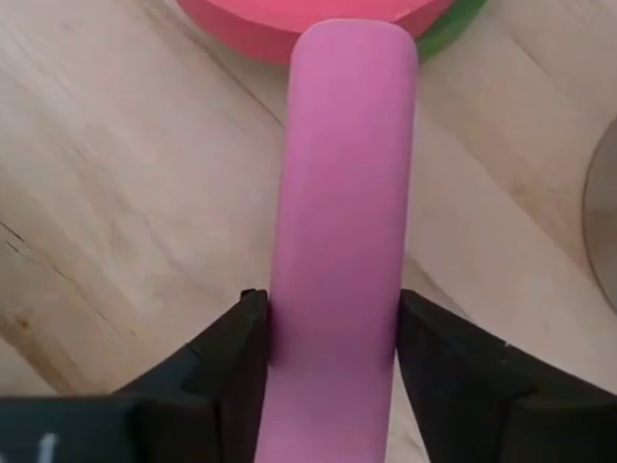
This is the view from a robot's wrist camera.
Quick one: the pink stapler at 340,193 nearer the lens than the surface at 592,166? (Y/N)
=> Y
Quick one: the surface at 488,346 nearer the lens than the pink bar at 340,222? (Y/N)
=> Y
If I'm looking through this camera, how far away is the surface at 614,308 in centimetres? No need to be exact. Reply in plain English.
=> Somewhere near 18cm.
How far does the surface at 567,154 lie from the point of view of this shot in centimetres? No need to be exact. Reply in plain English.
=> Around 18cm.
Give me the depth of the surface at 428,208. I need it in centimetres. No need to be exact. Reply in plain English.
=> Depth: 18cm.
what is distance between the pink stapler at 340,193 and the surface at 132,351
I need it in centimetres. No need to be exact. Reply in plain English.
=> The distance is about 12cm.
What's the 3D distance the surface at 488,346 to the pink bar at 340,222 in centimetres? No need to be exact. Reply in plain English.
=> About 4cm, straight-line.
